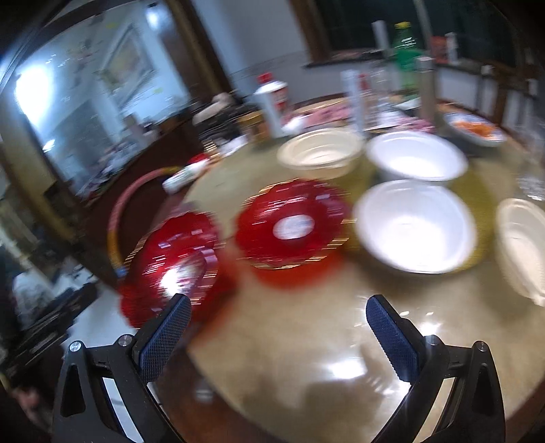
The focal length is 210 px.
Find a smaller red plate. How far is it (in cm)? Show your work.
Location: (288, 225)
Opposite edges: (236, 239), (348, 206)
Size in pixels = √((348 - 236)² + (239 - 206)²) = 117 px
Real size ≈ 15.6 cm
Depth = focal length · real size / size in pixels = 210 · 15.6 / 117 = 28.0 cm
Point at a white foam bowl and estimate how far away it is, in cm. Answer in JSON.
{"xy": [417, 226], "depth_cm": 22.3}
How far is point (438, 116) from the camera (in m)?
0.35
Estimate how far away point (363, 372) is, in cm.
17.4
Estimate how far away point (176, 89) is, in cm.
120.0
